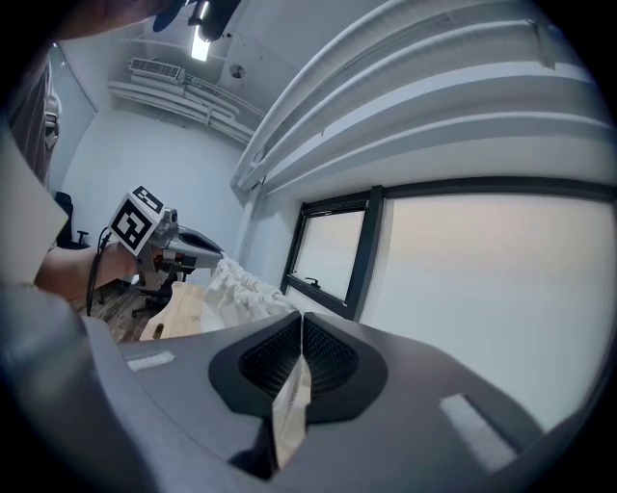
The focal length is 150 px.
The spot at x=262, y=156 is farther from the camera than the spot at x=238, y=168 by 0.53 m.
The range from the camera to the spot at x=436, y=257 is 0.62 m.
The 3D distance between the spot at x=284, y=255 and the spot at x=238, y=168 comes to 1.17 m.
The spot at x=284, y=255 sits 1.60 m from the camera.
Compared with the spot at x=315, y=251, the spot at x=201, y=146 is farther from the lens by 0.28 m.
